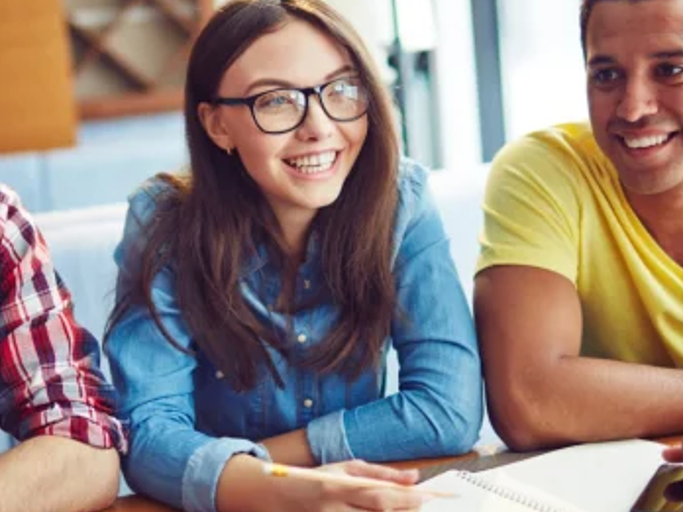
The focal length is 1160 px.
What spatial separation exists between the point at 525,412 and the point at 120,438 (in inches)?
14.8

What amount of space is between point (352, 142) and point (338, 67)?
0.25 ft

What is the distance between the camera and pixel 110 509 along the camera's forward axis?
98cm

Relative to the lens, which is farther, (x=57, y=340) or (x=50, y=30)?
(x=50, y=30)

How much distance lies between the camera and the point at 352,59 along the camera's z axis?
120 centimetres

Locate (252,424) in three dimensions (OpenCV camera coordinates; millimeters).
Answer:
(-94, 177, 1209)

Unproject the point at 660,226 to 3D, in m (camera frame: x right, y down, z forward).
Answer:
(0.35, -0.03, 1.29)

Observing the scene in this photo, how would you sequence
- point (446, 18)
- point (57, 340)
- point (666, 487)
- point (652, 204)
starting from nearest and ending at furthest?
1. point (666, 487)
2. point (57, 340)
3. point (652, 204)
4. point (446, 18)

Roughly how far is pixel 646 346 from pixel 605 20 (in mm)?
352

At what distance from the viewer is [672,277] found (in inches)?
49.2

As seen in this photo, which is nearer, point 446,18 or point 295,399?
point 295,399

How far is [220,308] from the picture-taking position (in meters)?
1.16

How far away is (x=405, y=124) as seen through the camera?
3.12 meters

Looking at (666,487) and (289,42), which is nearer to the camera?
(666,487)

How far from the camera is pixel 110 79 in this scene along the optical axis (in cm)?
400

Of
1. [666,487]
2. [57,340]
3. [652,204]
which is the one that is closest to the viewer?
[666,487]

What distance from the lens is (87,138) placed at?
152 inches

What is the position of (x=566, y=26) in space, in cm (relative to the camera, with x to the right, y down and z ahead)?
(46, -47, 243)

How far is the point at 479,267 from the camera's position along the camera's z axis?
1.26 metres

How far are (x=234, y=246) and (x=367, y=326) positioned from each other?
16 centimetres

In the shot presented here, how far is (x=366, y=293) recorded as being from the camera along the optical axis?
1183 millimetres

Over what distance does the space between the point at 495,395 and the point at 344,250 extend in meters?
0.21

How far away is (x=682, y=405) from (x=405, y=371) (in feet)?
0.86
